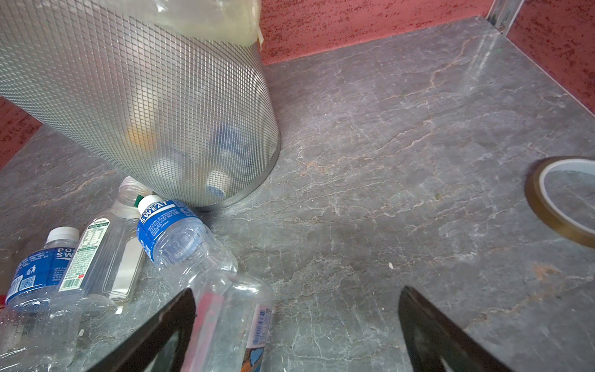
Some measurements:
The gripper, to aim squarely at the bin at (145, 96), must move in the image up.
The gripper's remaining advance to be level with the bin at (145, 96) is 11 centimeters.
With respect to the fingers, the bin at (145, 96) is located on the left.
